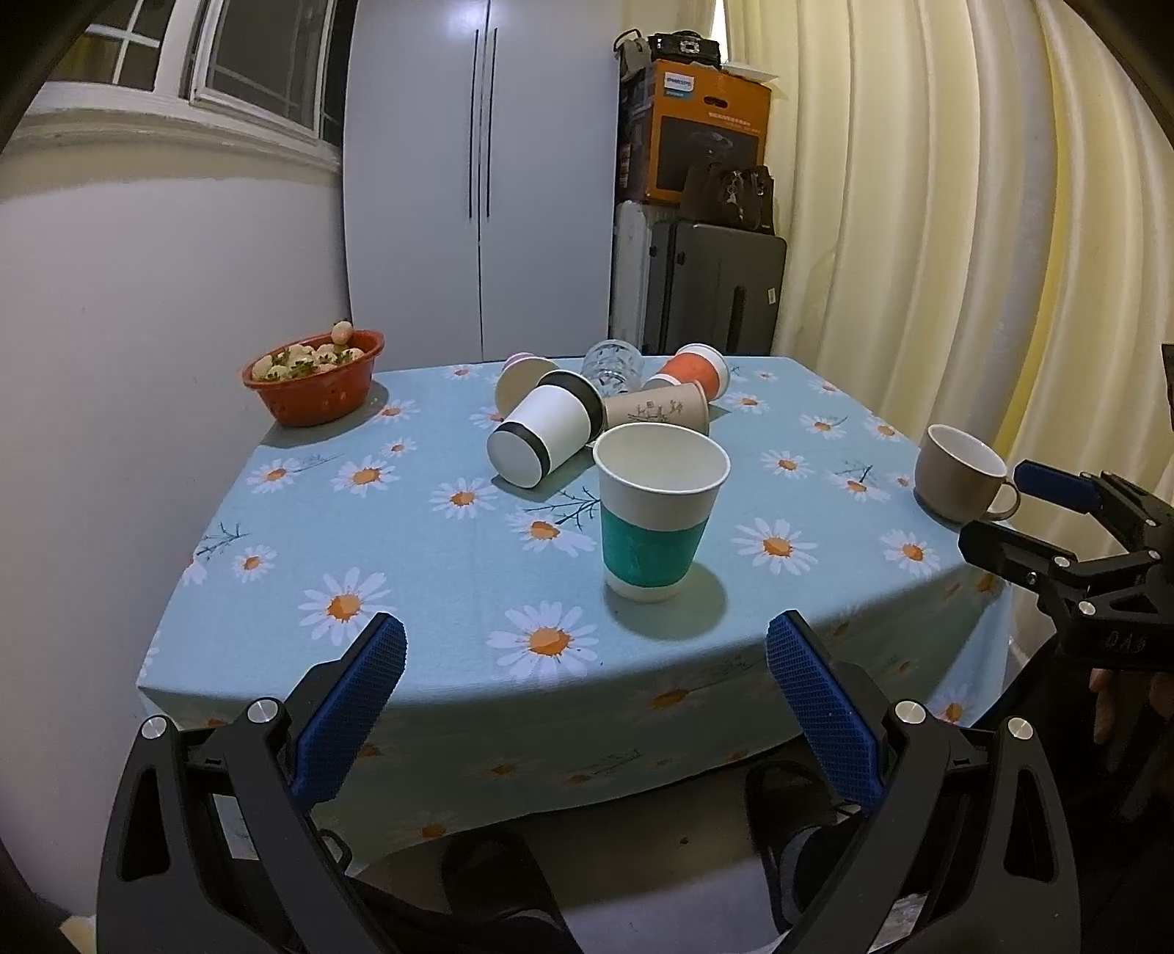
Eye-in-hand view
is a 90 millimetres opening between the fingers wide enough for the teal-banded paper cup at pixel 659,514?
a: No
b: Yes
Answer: b
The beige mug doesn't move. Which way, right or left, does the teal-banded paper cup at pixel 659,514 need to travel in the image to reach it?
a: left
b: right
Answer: b
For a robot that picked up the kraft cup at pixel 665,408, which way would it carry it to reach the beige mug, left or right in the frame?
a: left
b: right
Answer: b
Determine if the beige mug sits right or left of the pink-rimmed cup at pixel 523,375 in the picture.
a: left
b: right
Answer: b
